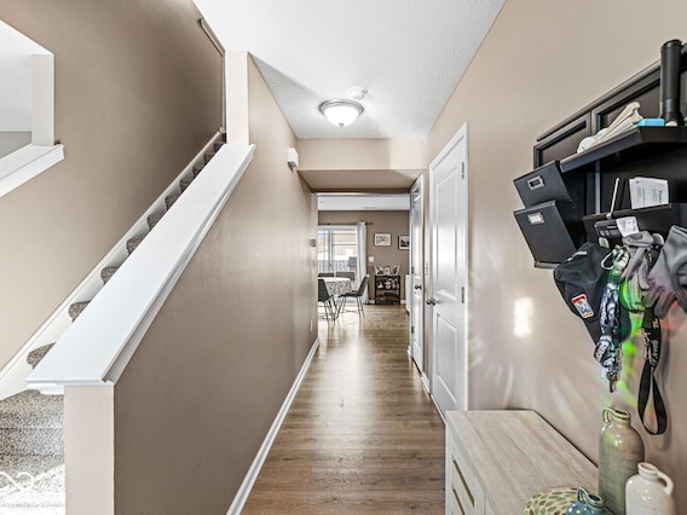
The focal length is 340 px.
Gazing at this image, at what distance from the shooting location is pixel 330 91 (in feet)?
8.34

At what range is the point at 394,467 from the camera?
214 cm

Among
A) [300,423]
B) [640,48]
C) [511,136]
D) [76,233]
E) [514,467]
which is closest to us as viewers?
[640,48]

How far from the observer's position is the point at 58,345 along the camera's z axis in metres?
0.93

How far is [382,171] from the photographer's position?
11.9ft

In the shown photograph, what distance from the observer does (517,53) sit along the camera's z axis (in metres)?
1.46

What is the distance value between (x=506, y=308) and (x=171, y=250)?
4.69ft

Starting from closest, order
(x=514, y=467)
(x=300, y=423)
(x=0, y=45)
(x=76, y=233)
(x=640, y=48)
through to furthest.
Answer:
(x=640, y=48), (x=514, y=467), (x=0, y=45), (x=76, y=233), (x=300, y=423)

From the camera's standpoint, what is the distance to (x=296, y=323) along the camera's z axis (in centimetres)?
348

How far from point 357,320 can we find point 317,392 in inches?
138

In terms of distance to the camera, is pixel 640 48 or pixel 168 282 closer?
pixel 640 48

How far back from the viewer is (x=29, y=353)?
6.43 feet

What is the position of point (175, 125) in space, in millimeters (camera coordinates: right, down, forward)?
(-1495, -1188, 3116)

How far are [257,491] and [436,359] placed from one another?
1718 millimetres

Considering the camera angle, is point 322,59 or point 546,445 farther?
point 322,59

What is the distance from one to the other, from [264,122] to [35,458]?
2135mm

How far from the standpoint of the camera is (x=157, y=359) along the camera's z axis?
1.11m

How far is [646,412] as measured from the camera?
2.57ft

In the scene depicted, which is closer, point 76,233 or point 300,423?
point 76,233

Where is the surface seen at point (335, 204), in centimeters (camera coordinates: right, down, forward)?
(-18, -133, 863)

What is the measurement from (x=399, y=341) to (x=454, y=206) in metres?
3.13

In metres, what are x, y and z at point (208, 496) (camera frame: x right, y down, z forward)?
(-0.57, 1.02, 1.47)

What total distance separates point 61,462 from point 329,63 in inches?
96.5
